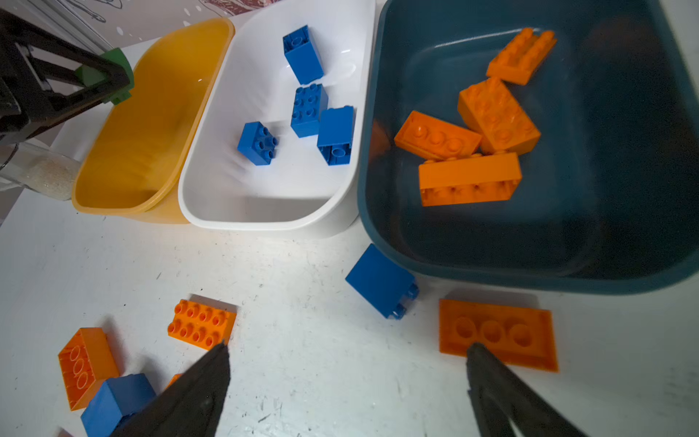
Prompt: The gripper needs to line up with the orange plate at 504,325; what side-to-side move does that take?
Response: right by 0.100 m

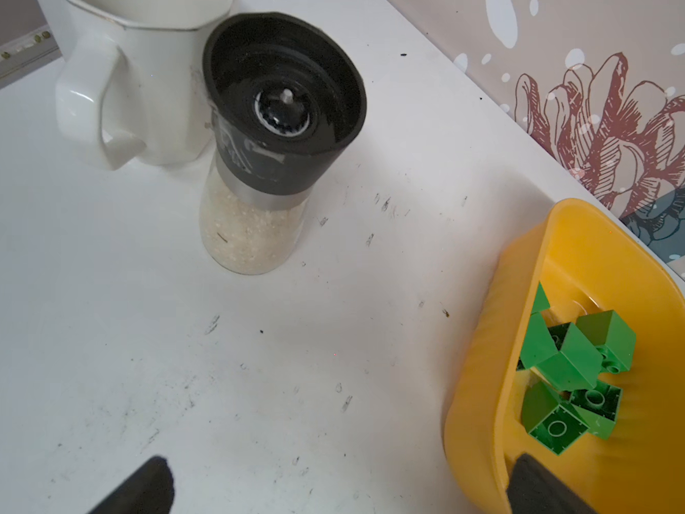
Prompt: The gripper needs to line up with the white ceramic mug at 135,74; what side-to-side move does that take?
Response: left by 0.087 m

